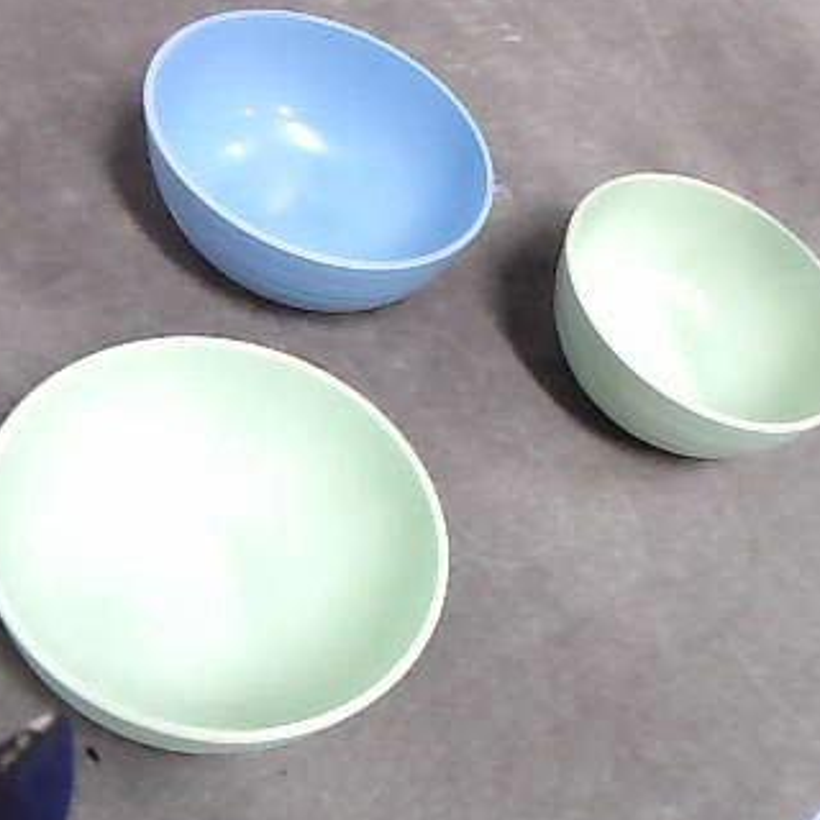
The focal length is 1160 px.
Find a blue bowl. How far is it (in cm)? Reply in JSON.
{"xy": [324, 167], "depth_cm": 50.1}
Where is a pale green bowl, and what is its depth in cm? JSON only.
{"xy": [208, 534], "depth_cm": 38.8}
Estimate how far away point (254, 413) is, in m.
0.389
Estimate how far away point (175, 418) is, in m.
0.382
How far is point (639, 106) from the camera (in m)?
0.633
